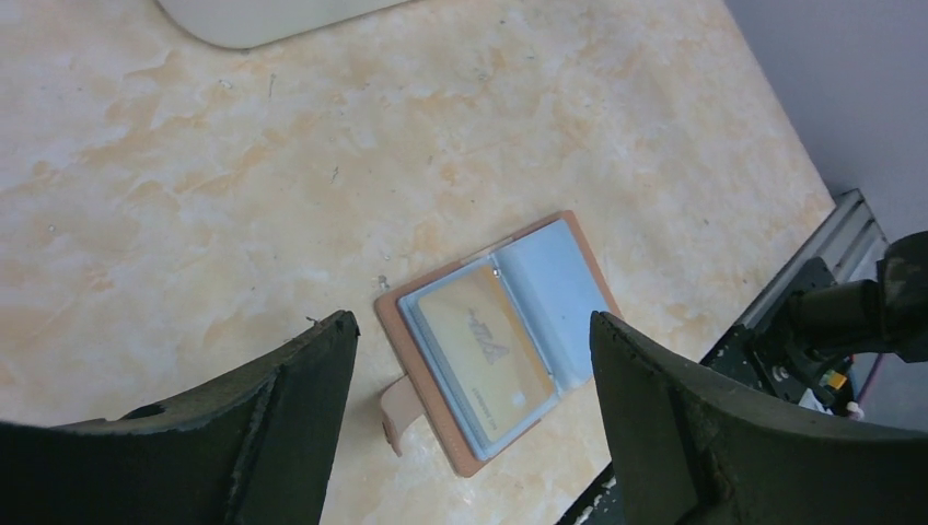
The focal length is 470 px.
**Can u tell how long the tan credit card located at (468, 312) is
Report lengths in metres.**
0.086m

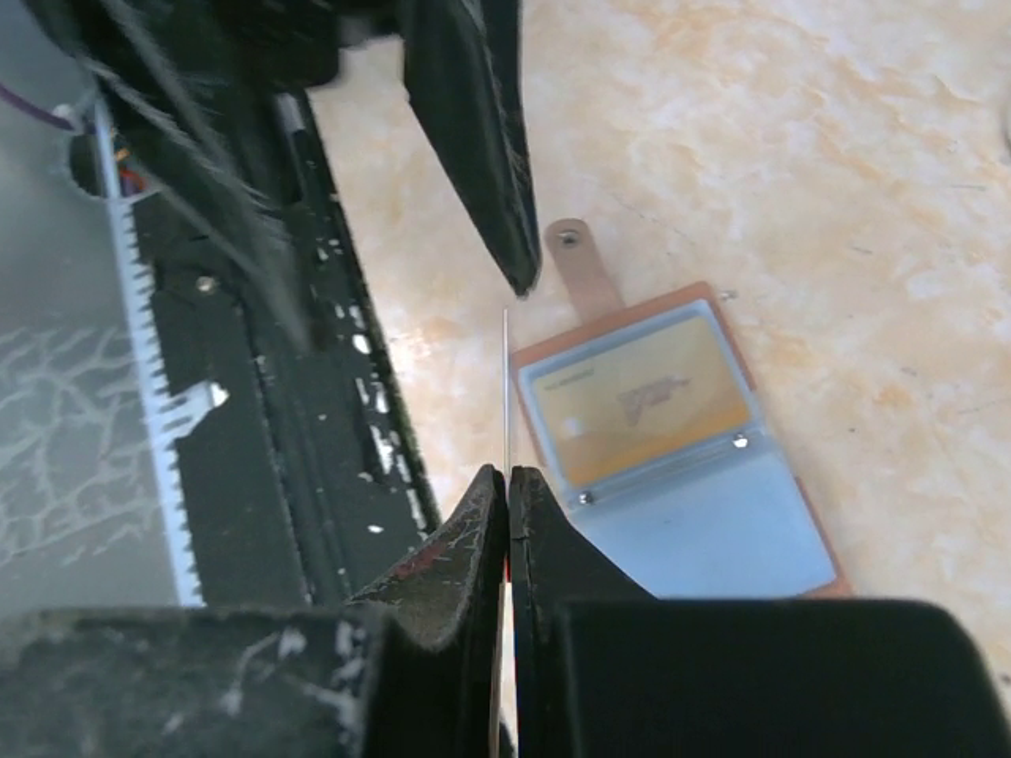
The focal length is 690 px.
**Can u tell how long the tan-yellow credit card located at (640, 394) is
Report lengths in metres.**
0.093m

